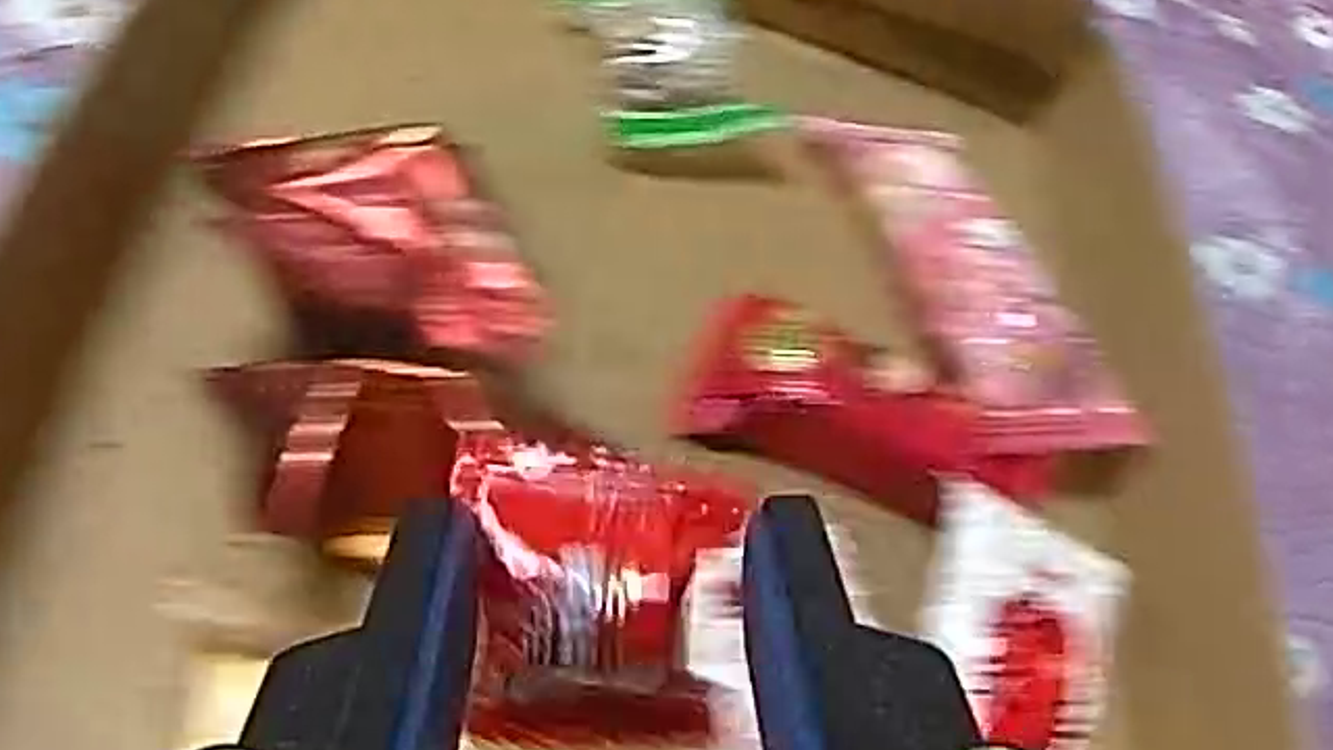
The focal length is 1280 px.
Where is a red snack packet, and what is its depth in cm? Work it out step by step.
Location: (802, 392)
Endpoints: (847, 487), (895, 358)
Size in pixels = sqrt((895 - 847)**2 + (487 - 358)**2) = 138 px
True size ~ 2.4 cm
Distance from the camera = focal length * true size / size in pixels = 1280 * 2.4 / 138 = 22.3 cm
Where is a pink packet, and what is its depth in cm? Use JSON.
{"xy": [975, 278], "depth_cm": 24.0}
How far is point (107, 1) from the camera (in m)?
0.24
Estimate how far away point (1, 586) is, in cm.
16.3
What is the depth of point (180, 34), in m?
0.22
